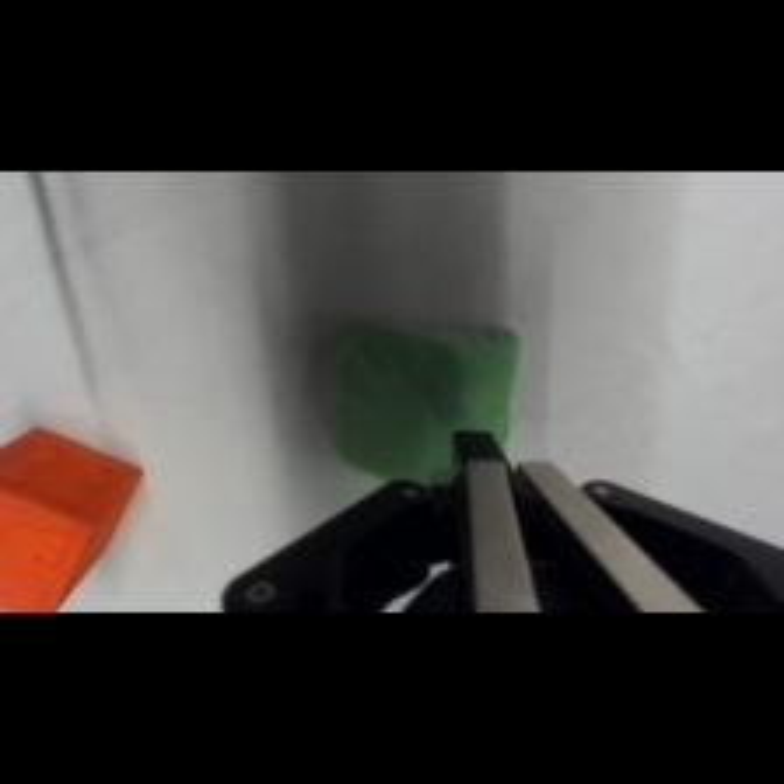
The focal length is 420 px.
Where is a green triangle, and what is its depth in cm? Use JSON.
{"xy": [411, 393], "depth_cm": 19.4}
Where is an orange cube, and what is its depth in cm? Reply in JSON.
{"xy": [54, 526], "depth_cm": 17.7}
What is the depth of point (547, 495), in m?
0.10
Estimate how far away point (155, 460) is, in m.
0.22
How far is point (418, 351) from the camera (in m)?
0.19
